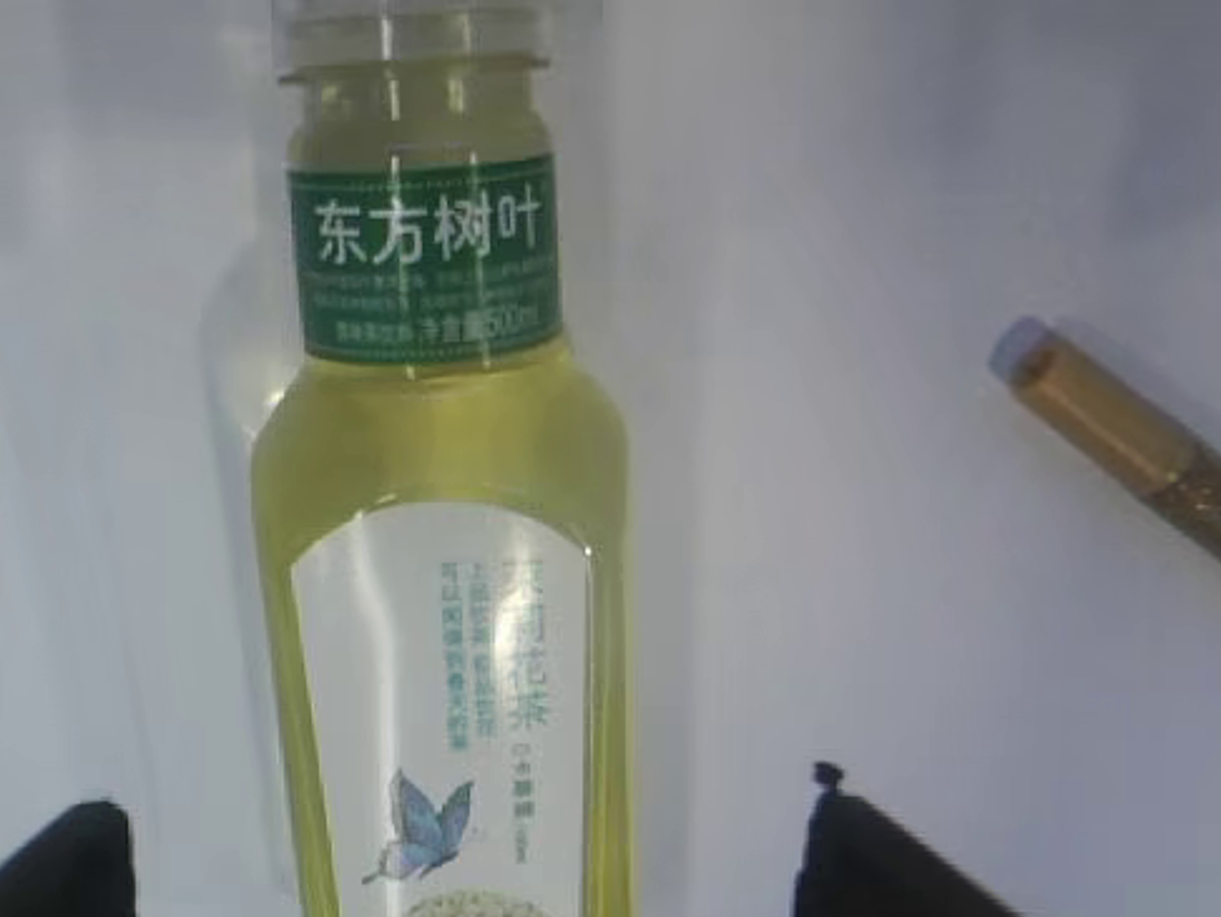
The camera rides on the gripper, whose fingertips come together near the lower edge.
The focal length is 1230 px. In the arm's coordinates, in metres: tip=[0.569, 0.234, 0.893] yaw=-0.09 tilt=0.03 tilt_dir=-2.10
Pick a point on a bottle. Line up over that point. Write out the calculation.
Bottle: at (438, 463)
Spot straight below the gripper: (468, 603)
Gap right in the picture: about -0.005 m
Gap up in the picture: about 0.020 m
Picture right, in the arm's axes = (cos(yaw), sin(yaw)) = (cos(-0.09), sin(-0.09)) = (0.996, -0.090)
Picture up, in the arm's axes = (-sin(yaw), cos(yaw)) = (0.090, 0.996)
Move = gap right * picture right + gap up * picture up = -0.005 * (0.996, -0.090) + 0.020 * (0.090, 0.996) = (-0.003, 0.020) m
Goal = tip + move = (0.569, 0.234) + (-0.003, 0.020) = (0.566, 0.254) m
Length of the move = sqrt((-0.003)^2 + 0.020^2) = 0.02022 m
Lined up to begin with (within 0.02 m)? 0.02022 >= 0.02, so no
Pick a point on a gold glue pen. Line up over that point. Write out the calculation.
Gold glue pen: at (1121, 428)
Spot straight below the gripper: (468, 603)
Gap right in the picture: about 0.117 m
Gap up in the picture: about 0.013 m
Picture right, in the arm's axes = (cos(yaw), sin(yaw)) = (cos(-0.09), sin(-0.09)) = (0.996, -0.090)
Picture up, in the arm's axes = (-sin(yaw), cos(yaw)) = (0.090, 0.996)
Move = gap right * picture right + gap up * picture up = 0.117 * (0.996, -0.090) + 0.013 * (0.090, 0.996) = (0.118, 0.002) m
Goal = tip + move = (0.569, 0.234) + (0.118, 0.002) = (0.687, 0.236) m
Length of the move = sqrt(0.118^2 + 0.002^2) = 0.118 m
Lined up to begin with (within 0.02 m)? 0.118 >= 0.02, so no
